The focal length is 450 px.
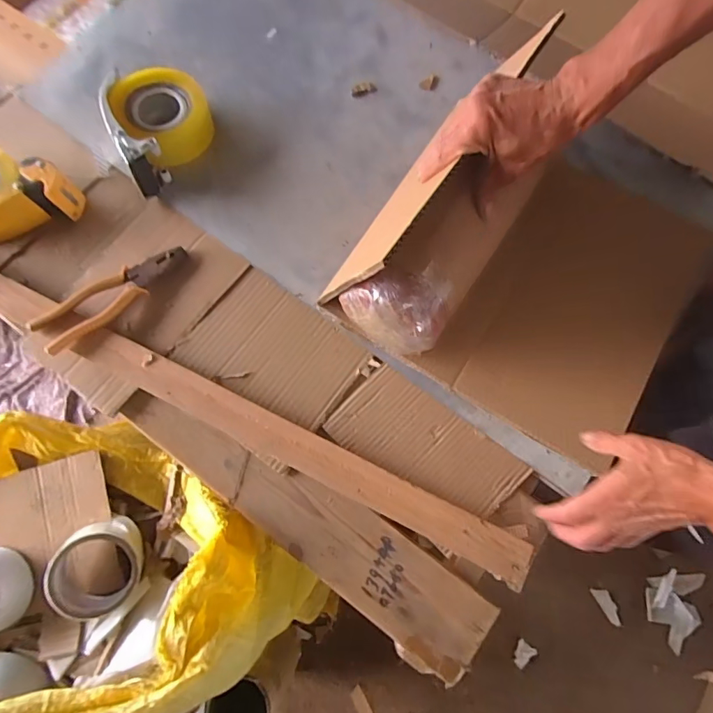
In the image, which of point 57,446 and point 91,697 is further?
point 57,446

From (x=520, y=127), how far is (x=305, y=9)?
1.747 ft

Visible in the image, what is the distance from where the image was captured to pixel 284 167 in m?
0.626

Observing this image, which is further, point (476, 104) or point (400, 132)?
point (400, 132)

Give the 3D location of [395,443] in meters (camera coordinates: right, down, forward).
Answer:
(0.045, 0.102, 0.529)

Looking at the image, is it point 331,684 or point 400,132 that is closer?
point 400,132

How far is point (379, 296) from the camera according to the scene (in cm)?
44.5

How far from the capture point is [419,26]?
683mm

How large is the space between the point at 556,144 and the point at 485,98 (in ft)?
0.249

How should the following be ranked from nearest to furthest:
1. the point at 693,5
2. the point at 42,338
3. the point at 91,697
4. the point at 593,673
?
the point at 693,5, the point at 91,697, the point at 42,338, the point at 593,673

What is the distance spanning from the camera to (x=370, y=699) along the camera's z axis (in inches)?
43.25

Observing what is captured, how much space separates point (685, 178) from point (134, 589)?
896 mm

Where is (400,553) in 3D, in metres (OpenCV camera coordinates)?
(0.049, 0.219, 0.500)

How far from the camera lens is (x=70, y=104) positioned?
0.661 metres

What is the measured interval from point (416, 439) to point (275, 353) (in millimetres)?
201

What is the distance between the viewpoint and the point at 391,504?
492 millimetres

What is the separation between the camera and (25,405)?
1281mm

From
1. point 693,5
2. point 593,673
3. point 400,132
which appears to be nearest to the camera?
point 693,5

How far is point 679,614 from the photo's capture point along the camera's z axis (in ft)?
3.703

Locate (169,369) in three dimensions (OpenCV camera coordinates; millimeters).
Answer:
(-220, 15, 529)

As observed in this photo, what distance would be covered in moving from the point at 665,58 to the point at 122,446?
66.2cm

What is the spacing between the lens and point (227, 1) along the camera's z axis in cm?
72.5

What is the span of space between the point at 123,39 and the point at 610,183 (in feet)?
2.584
